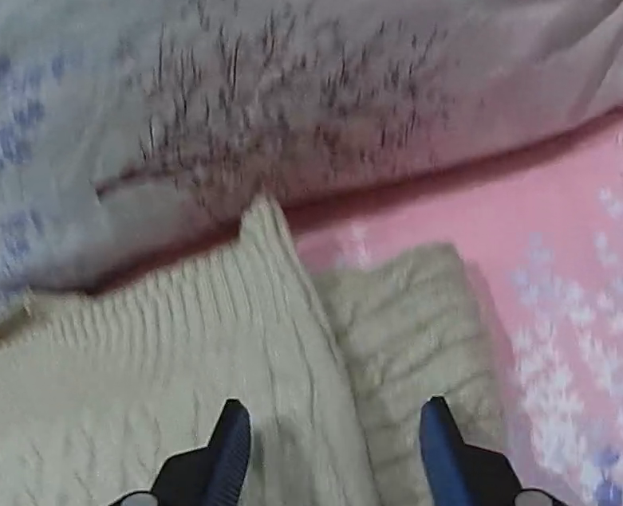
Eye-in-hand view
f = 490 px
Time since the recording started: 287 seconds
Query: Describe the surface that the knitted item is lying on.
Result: Pink fabric with a pale floral print
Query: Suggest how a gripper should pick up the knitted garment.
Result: Pinch a fold gently, without snagging the knit
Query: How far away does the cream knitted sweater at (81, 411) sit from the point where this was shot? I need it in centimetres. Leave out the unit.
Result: 16.6
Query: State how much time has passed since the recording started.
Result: 287 seconds
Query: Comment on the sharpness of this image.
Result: The image is rather soft and slightly blurry, with little fine detail.
